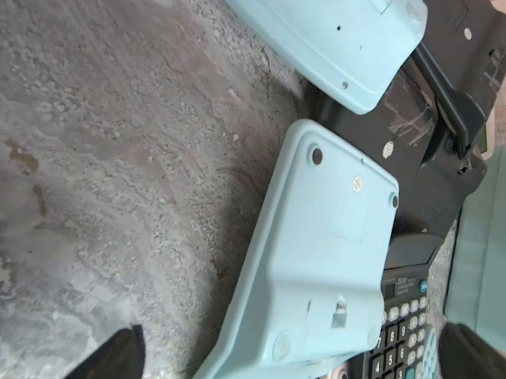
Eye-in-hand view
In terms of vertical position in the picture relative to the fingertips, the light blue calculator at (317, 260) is further up.
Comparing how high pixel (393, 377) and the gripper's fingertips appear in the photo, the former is lower.
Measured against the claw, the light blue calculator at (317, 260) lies right.
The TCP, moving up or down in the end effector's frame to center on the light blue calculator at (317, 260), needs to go 2.7 centimetres down.
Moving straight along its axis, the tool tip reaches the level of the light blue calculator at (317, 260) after 5.9 centimetres.
